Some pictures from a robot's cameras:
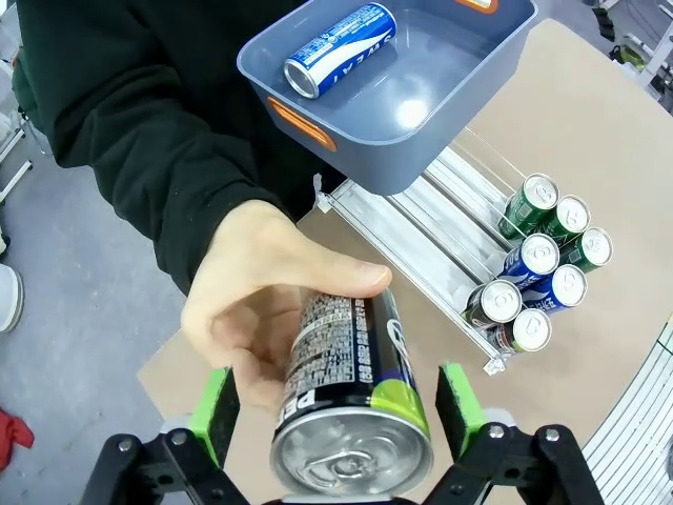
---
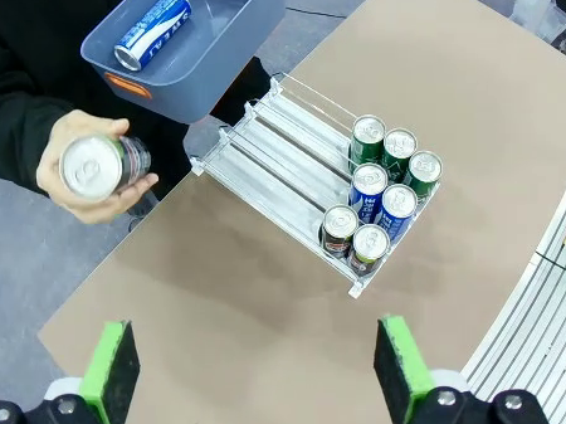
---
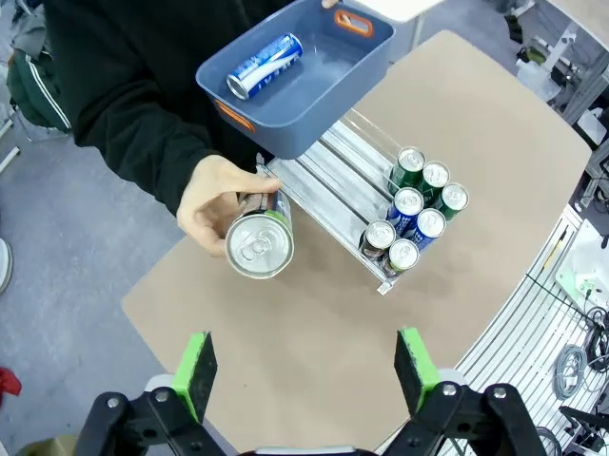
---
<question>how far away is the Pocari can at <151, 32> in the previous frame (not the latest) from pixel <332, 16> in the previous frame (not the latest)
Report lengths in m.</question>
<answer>1.765 m</answer>
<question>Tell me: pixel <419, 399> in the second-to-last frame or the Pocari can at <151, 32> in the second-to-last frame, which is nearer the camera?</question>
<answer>Pixel <419, 399> in the second-to-last frame</answer>
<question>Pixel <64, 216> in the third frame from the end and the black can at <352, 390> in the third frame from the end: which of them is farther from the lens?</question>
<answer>Pixel <64, 216> in the third frame from the end</answer>
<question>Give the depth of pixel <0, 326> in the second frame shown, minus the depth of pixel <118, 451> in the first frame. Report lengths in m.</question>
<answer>1.529 m</answer>
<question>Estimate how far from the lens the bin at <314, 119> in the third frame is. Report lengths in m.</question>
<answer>0.435 m</answer>
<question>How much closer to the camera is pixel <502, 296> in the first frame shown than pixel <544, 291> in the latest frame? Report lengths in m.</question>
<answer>0.346 m</answer>
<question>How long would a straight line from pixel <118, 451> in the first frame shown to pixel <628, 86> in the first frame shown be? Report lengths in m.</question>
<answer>1.015 m</answer>
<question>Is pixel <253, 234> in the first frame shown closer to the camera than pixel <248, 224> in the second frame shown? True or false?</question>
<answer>True</answer>
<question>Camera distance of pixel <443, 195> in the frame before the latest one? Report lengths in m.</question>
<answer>0.785 m</answer>
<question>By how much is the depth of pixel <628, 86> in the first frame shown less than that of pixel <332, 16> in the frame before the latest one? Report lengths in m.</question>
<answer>1.519 m</answer>
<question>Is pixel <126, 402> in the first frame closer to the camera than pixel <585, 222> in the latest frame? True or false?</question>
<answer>False</answer>
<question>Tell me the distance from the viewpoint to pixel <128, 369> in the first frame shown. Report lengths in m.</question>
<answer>1.450 m</answer>
